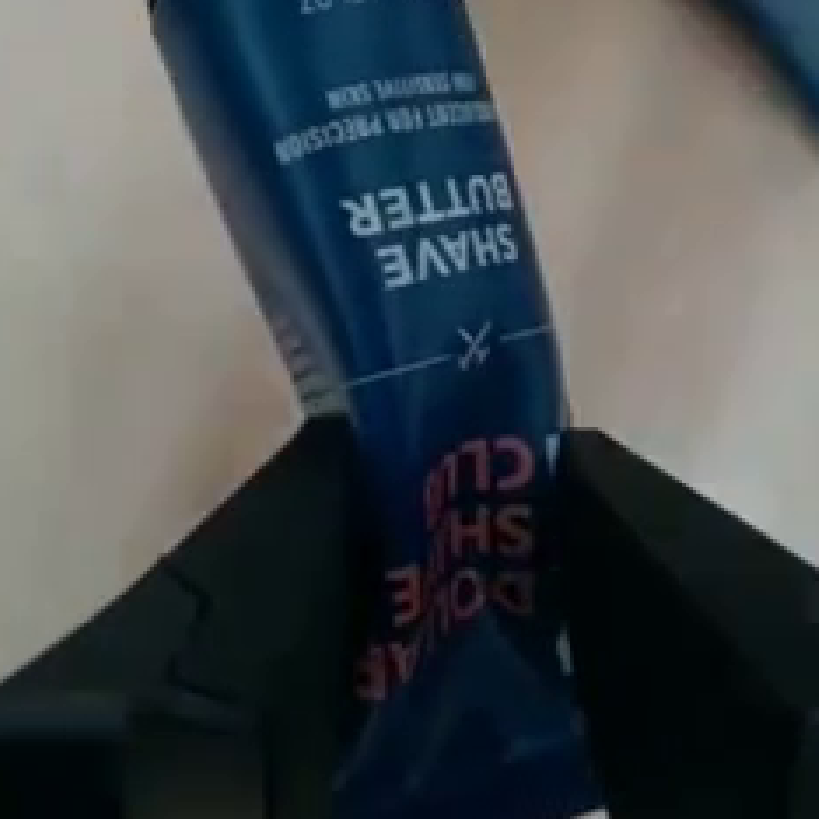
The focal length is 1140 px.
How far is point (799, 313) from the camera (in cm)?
20.2
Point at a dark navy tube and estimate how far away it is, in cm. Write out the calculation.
Position in the image: (313, 26)
Edge pixels: (269, 318), (533, 261)
Apparent span = √((533 - 269)² + (318 - 261)²) = 270 px
True span ≈ 2.4 cm
Distance from the camera = focal length × true span / apparent span = 1140 × 2.4 / 270 = 10.1 cm
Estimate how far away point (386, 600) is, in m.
0.093
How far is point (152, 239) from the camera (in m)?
0.204
